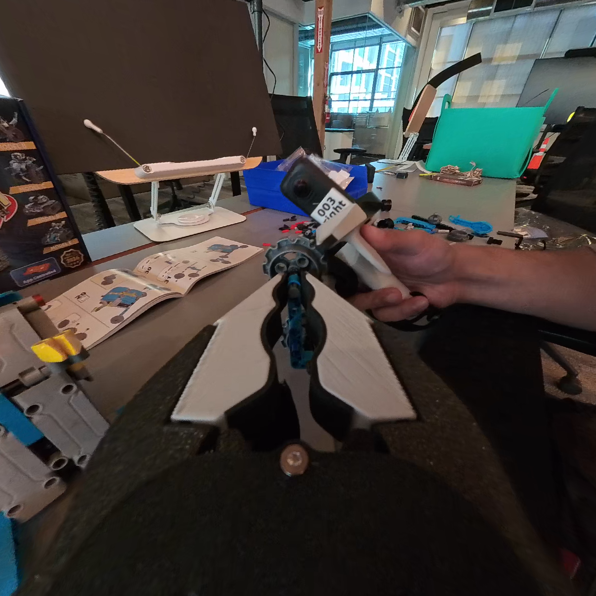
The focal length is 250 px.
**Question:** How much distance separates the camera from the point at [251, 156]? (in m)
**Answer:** 0.555 m.

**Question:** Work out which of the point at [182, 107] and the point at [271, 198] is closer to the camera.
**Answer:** The point at [182, 107].

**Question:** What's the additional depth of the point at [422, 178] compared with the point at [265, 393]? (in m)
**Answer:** 1.042 m.

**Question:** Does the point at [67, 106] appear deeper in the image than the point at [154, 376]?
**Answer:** Yes.

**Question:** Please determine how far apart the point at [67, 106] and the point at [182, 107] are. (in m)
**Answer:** 0.170 m.

